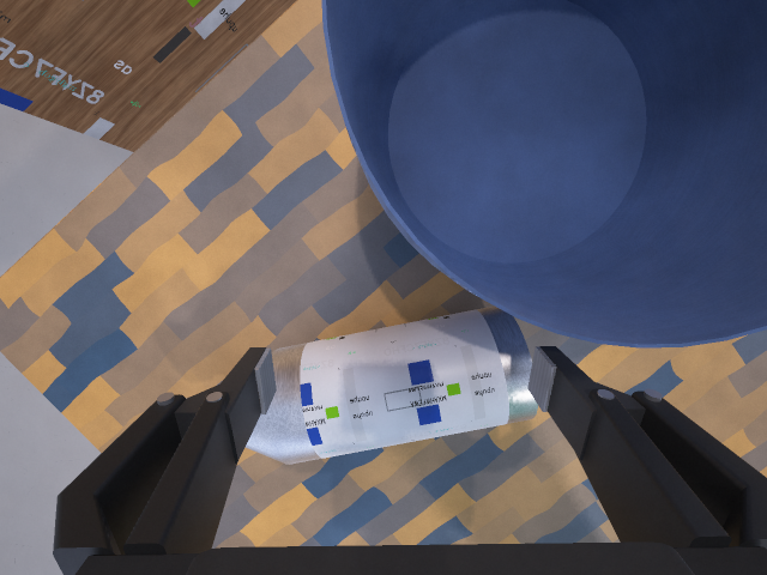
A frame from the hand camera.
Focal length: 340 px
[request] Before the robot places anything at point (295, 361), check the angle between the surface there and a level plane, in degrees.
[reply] 63 deg
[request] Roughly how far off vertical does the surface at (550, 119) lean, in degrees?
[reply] 90 deg
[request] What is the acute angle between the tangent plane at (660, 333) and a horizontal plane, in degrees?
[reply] 90 deg
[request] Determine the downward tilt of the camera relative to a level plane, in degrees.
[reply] 83 deg
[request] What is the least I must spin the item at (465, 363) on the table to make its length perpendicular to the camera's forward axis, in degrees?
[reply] 11 deg
